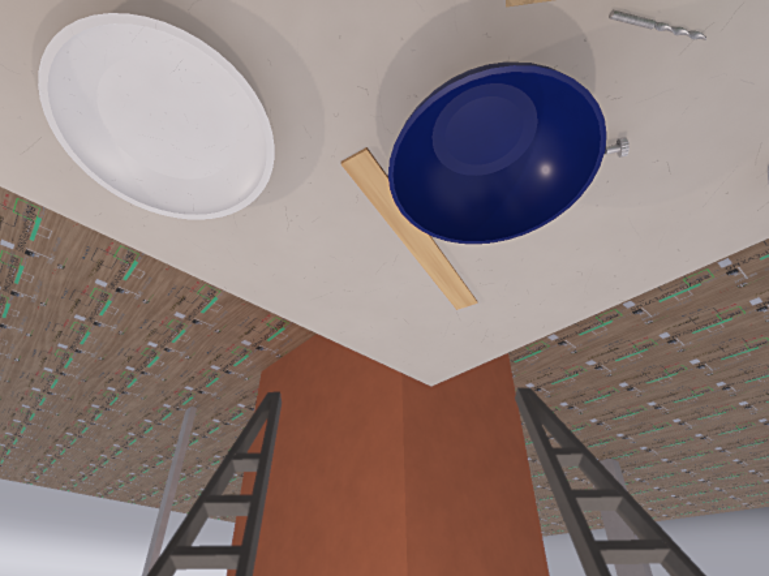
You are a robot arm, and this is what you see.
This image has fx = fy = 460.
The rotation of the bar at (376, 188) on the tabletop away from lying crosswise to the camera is 60°.
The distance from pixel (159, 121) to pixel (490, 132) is 214 mm.
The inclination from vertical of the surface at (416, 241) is 90°.
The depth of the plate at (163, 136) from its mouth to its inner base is 13 mm.
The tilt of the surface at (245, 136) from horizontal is 24°.
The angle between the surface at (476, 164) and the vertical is 87°.
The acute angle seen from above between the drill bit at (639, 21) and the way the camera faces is 76°.
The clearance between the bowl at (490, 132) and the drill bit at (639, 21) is 36 mm.
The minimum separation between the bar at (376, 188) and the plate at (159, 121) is 46 mm.
